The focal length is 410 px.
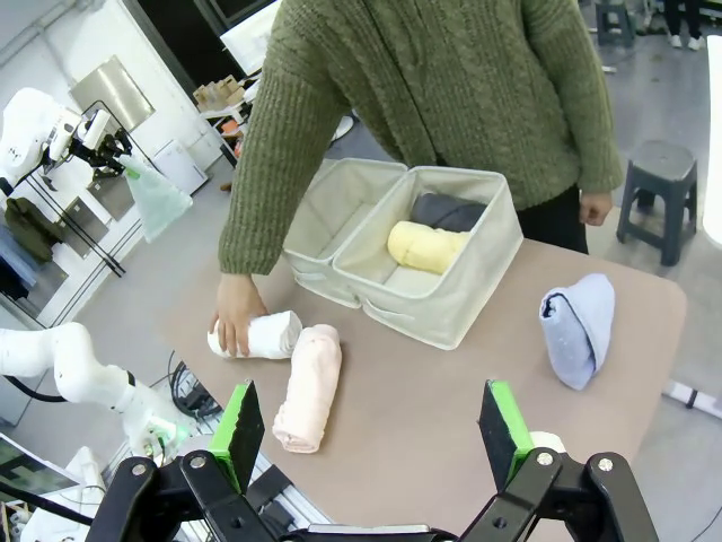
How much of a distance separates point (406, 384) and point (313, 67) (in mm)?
539

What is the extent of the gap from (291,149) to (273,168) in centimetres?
4.5

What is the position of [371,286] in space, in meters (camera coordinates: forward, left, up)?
(0.630, -0.014, -0.008)

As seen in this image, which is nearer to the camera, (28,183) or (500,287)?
(500,287)

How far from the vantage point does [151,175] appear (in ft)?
2.595

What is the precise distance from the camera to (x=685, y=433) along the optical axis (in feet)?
3.407

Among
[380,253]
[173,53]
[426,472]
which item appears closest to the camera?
[426,472]

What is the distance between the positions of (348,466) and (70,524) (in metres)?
1.000

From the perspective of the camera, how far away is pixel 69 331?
0.798m

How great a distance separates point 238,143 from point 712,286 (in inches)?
144.15

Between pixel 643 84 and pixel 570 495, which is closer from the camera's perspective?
pixel 570 495

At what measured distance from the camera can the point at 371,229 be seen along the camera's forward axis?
754 millimetres

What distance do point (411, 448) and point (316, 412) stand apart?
0.159m

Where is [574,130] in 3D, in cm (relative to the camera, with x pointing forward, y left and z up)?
(60.7, -36.5, 25.9)

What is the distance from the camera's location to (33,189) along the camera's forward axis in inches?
118.10

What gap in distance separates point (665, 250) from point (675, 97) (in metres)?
1.519

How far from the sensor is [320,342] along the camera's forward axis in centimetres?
69.2

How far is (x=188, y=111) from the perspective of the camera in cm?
395.6

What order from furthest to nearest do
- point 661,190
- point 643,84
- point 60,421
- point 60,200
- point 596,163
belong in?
point 60,200 > point 60,421 > point 643,84 > point 661,190 > point 596,163

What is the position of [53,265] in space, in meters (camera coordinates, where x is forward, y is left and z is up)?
(3.327, 3.132, 0.154)

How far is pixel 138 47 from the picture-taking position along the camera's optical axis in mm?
3328

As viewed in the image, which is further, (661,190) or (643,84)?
(643,84)

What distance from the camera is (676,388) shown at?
3.750 ft
